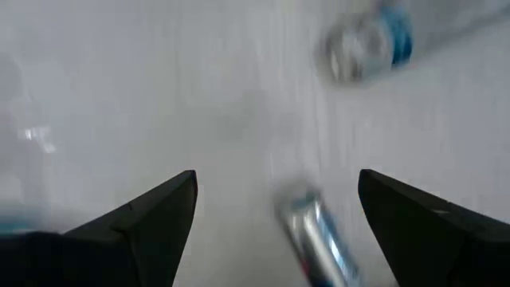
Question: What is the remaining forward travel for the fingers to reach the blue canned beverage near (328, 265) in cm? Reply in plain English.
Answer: Along where the gripper points, the separation between its tips and the blue canned beverage near (328, 265) is 8.9cm.

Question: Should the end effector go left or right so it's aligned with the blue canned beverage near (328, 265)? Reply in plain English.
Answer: Measured against the claw, the blue canned beverage near (328, 265) lies right.

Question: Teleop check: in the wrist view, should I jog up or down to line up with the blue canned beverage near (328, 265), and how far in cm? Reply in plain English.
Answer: In the gripper frame, the vertical correction needed to align with the blue canned beverage near (328, 265) is 13.8cm down.

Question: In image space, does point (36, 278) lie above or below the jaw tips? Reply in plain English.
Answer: In the image, point (36, 278) is below the jaw tips.

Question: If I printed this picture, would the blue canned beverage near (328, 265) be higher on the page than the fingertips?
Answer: No.

